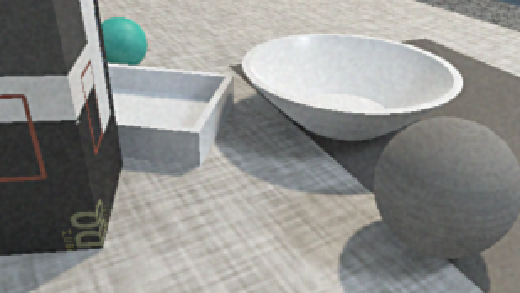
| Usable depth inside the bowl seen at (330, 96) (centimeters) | 3.2 |
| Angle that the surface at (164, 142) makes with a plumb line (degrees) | 0 |
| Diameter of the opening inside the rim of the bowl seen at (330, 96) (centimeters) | 12.3 |
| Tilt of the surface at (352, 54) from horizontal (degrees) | 47 |
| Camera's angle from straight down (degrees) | 60 |
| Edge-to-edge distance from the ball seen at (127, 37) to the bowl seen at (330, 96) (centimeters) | 9.4 |
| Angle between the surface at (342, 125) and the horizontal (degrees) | 45 |
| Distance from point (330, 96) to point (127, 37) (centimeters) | 15.4 |
